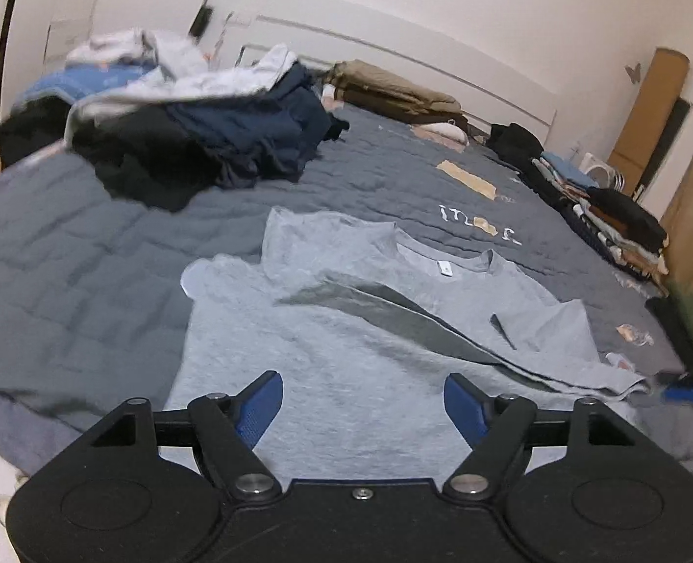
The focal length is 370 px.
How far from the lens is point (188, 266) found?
31.3 centimetres

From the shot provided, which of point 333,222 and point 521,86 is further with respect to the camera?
point 521,86

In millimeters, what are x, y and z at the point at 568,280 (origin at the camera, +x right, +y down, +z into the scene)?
(433, -4, 625)

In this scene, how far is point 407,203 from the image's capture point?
0.632 metres

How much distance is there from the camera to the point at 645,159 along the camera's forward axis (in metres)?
1.516

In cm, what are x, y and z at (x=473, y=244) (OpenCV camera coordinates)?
(21.0, -6.2, 58.2)

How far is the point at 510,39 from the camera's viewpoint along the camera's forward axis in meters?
1.513

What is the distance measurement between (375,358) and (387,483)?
0.683ft

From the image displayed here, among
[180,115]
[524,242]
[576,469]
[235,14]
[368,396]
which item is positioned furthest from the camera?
[235,14]

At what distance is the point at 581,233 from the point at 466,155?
56.7cm

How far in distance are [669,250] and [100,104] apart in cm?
222.4

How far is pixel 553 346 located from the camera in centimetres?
36.8

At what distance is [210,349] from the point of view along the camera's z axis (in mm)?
231

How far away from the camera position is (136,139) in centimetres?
34.7

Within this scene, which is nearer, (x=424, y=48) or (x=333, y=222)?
(x=333, y=222)

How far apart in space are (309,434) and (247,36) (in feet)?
6.407

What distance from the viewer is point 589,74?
157.5cm

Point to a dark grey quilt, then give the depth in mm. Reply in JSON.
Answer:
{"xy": [83, 260], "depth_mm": 262}
